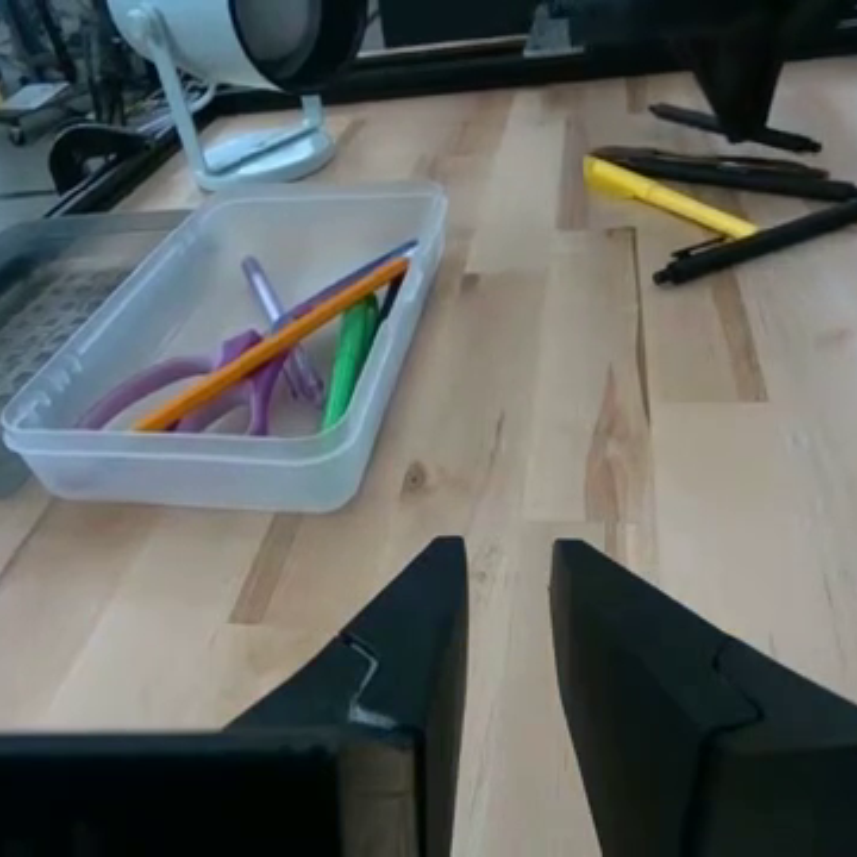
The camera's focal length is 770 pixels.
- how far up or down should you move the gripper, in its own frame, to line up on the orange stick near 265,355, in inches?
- 0.8 in down
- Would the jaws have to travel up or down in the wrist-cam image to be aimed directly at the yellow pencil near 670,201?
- up
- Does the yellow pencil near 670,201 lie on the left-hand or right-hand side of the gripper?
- right
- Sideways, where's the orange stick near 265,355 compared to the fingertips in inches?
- 3.1 in to the left
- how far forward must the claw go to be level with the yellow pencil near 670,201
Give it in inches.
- 13.1 in
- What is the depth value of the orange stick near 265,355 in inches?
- 12.2 in
